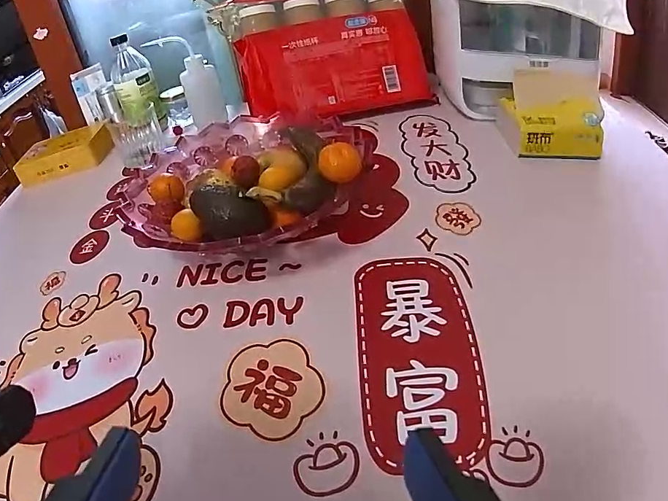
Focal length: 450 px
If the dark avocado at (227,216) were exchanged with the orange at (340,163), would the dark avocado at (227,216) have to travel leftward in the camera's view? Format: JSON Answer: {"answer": "no"}
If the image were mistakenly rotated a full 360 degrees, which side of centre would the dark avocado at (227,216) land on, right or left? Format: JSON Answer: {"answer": "left"}
